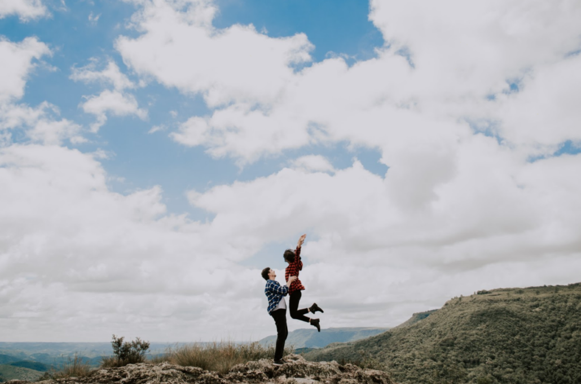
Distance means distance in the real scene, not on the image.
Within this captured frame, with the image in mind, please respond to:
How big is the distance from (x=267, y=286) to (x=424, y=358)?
73.0 m

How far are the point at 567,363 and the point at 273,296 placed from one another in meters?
80.1

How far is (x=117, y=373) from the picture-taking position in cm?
686

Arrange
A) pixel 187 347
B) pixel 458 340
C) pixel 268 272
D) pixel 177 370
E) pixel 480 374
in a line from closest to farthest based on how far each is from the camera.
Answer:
pixel 177 370 < pixel 268 272 < pixel 187 347 < pixel 480 374 < pixel 458 340

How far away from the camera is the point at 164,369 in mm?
6973

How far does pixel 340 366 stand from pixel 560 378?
241 ft

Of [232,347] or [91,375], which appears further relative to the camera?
[232,347]

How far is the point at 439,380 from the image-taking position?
192 feet

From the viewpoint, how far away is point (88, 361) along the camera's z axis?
9.61 m

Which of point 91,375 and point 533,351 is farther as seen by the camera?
point 533,351

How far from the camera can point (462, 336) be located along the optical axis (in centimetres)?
7894

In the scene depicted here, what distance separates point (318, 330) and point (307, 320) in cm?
47

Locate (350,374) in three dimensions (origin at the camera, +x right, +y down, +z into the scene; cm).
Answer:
(135, 411, 834)

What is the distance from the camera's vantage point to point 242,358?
9.88m

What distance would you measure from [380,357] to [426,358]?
11582mm

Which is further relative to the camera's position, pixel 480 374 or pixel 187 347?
pixel 480 374

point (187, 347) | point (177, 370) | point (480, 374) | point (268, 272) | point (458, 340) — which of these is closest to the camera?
point (177, 370)

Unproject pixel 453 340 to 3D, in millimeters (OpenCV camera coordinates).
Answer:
(34286, 31374, 78188)

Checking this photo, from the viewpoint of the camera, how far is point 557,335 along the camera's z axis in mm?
74188

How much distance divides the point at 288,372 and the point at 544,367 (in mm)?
77409

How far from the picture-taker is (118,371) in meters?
6.93

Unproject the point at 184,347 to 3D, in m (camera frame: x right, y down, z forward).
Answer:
(-2.99, 4.39, 10.45)

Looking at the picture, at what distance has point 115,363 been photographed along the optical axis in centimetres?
969
